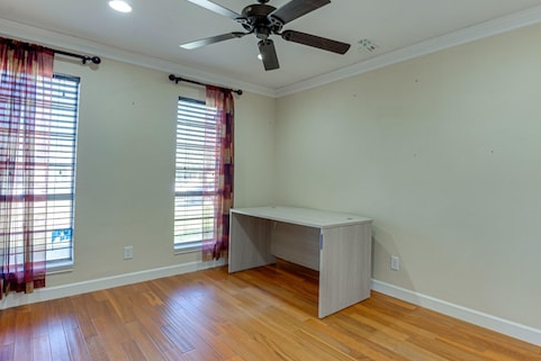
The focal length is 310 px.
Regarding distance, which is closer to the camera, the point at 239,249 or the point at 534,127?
the point at 534,127

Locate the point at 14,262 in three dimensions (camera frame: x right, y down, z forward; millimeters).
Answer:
(-2180, 706, 2928)

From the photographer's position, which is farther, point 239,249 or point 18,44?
point 239,249

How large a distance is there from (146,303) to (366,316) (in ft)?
6.58

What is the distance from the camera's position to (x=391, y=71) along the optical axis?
304cm

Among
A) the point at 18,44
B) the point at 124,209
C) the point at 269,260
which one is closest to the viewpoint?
the point at 18,44

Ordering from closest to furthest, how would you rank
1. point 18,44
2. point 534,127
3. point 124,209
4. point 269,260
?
point 534,127
point 18,44
point 124,209
point 269,260

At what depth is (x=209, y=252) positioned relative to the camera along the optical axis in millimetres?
3974

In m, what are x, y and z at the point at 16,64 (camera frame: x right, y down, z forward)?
(-2.16, -1.00, 2.91)

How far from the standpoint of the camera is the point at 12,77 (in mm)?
2889

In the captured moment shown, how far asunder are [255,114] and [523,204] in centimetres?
334

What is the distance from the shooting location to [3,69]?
285cm

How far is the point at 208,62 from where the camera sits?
3618 mm

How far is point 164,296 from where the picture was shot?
3170mm

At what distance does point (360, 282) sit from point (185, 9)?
111 inches

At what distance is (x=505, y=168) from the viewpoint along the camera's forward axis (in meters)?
2.22

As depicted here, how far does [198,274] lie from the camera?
3.81m

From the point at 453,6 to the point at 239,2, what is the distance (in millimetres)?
1588

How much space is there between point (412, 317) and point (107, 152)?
10.9 feet

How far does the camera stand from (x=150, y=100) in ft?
11.9

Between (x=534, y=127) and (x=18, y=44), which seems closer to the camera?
(x=534, y=127)

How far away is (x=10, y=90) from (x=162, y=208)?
168cm

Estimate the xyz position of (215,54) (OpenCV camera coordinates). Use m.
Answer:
(-0.56, -1.34, 3.35)
